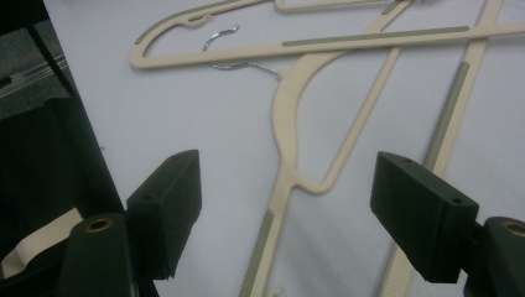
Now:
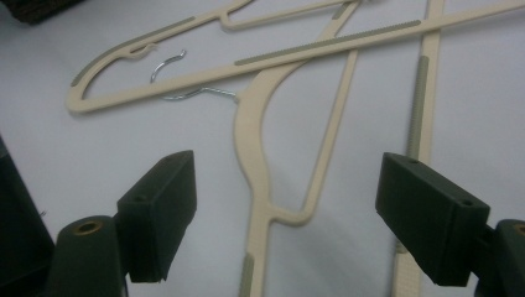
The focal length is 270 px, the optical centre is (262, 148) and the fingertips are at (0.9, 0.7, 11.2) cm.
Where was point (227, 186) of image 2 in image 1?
[259, 151]
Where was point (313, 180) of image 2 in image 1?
[337, 158]
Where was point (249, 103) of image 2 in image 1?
[290, 82]
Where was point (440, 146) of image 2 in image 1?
[461, 148]
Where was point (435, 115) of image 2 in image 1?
[463, 120]
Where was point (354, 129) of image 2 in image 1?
[383, 120]
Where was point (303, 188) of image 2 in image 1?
[327, 164]
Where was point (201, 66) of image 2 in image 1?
[250, 42]
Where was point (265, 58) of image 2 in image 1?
[311, 43]
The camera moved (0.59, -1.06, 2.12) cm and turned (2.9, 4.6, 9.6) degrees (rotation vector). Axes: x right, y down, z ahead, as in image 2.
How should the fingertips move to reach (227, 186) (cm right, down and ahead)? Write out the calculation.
Match in image 1: (259, 151)
Lens distortion: small
Corrected for the turn = (259, 151) rotated by (-2.9, -4.6, -9.6) degrees = (239, 167)
Parallax in y = 167 - 186 = -19 px
Pixels from centre = 167 - 148 = 19 px
Depth = (focal length * move down - pixels from centre * move ahead) / parallax = (270 * (-1.06) - 19 * 2.12) / (-19) = (-286.2 - 40.28) / (-19) = -326.48 / (-19) = 17.2 cm
Right of the camera = (x - centre x) * depth / focal length = (227 - 262) * 17.2 / 270 = -2.2 cm
Down from the camera = (y - centre y) * depth / focal length = (186 - 148) * 17.2 / 270 = 2.4 cm
Offset = (right, down, depth) - fingertips = (-2.2, 2.4, 17.2) - (0.9, 0.7, 11.2) = (-3.1, 1.7, 6.0) cm
Between the fingers? no
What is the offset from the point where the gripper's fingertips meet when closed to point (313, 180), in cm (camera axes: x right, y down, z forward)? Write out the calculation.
Match in image 1: (337, 158)
Lens distortion: small
Corrected for the turn = (337, 158) rotated by (-2.9, -4.6, -9.6) degrees = (316, 161)
Parallax in y = 161 - 180 = -19 px
Pixels from centre = 161 - 148 = 13 px
Depth = (focal length * move down - pixels from centre * move ahead) / parallax = (270 * (-1.06) - 13 * 2.12) / (-19) = (-286.2 - 27.56) / (-19) = -313.76 / (-19) = 16.5 cm
Right of the camera = (x - centre x) * depth / focal length = (313 - 262) * 16.5 / 270 = 3.1 cm
Down from the camera = (y - centre y) * depth / focal length = (180 - 148) * 16.5 / 270 = 2.0 cm
Offset = (right, down, depth) - fingertips = (3.1, 2.0, 16.5) - (0.9, 0.7, 11.2) = (2.2, 1.3, 5.3) cm
Between the fingers? no
